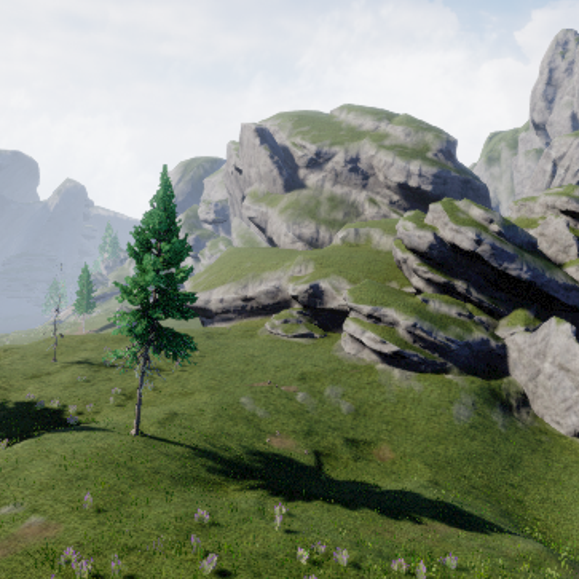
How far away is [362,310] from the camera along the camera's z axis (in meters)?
49.5

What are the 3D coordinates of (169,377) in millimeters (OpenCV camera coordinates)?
(-9424, 6599, 42686)

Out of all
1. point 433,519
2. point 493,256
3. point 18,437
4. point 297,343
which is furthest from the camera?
point 297,343

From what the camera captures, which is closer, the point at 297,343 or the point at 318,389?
the point at 318,389

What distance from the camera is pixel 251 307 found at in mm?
61652

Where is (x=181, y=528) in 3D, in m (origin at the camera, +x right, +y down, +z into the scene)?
(-4.38, 9.52, 23.01)

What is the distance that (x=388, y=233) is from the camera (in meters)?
65.1

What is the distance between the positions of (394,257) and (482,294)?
392 inches

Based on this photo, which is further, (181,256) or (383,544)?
(181,256)

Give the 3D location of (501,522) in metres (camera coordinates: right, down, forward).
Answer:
(12.11, 12.87, 31.15)

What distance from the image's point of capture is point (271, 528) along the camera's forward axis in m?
24.2

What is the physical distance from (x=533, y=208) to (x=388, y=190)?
21.8m

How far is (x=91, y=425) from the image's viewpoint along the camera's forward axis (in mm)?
32620

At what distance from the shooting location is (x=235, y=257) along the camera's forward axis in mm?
68980

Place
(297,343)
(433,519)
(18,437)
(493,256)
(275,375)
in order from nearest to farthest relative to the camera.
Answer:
1. (433,519)
2. (18,437)
3. (275,375)
4. (493,256)
5. (297,343)

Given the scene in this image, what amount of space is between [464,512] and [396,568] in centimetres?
969

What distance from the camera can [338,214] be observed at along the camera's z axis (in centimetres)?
7585

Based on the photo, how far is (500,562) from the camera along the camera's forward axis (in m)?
24.5

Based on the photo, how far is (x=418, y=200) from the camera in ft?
242

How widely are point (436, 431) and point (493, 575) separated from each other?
1654 centimetres

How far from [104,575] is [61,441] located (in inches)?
446

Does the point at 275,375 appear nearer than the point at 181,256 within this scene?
No

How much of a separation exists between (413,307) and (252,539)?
30597mm
